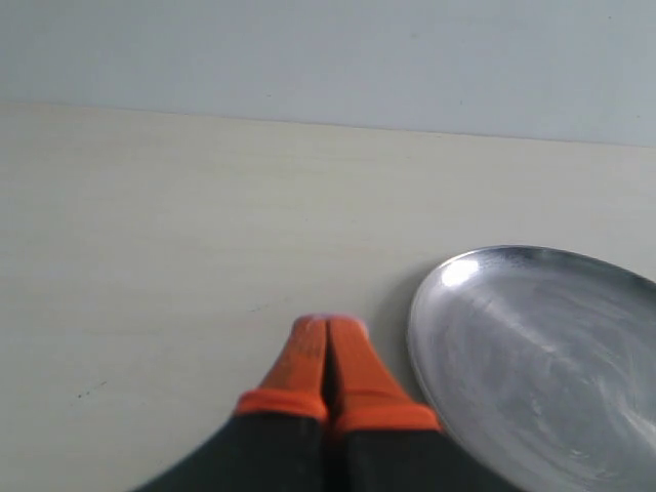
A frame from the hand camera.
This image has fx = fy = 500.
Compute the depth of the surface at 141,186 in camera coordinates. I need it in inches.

20 in

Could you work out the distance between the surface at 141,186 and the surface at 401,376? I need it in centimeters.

32 cm

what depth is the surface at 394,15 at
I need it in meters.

0.62 m

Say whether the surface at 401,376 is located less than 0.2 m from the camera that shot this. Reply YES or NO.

NO

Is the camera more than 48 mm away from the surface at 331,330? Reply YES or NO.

YES

